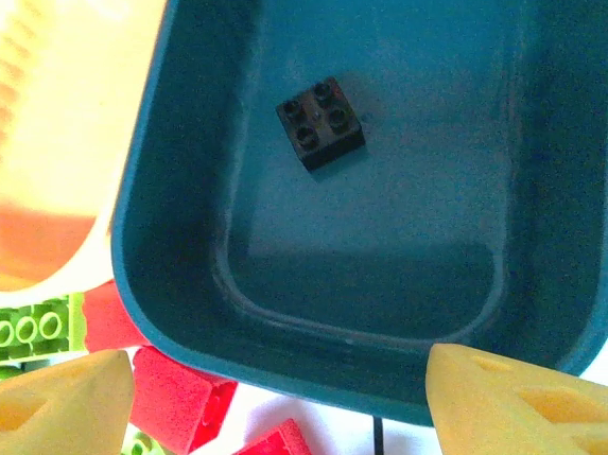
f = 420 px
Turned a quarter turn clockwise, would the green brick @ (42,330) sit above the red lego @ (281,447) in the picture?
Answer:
Yes.
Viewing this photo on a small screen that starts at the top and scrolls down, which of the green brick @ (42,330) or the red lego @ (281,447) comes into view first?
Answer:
The green brick.
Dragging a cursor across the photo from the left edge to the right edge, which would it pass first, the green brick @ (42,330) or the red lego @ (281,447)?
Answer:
The green brick.
